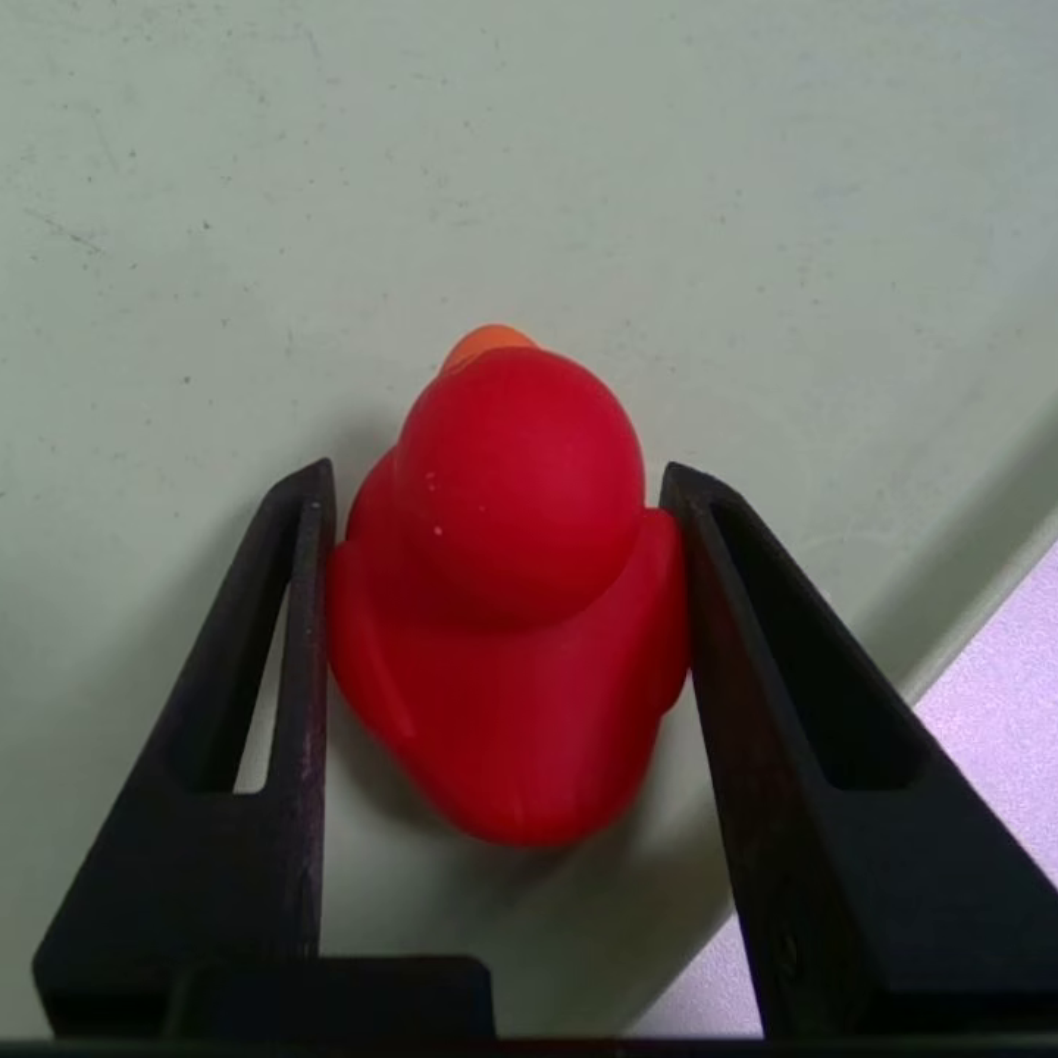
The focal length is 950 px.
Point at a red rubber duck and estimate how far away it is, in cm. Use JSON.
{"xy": [507, 588], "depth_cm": 9.3}
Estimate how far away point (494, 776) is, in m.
0.101
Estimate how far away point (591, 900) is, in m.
0.122
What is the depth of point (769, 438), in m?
0.135
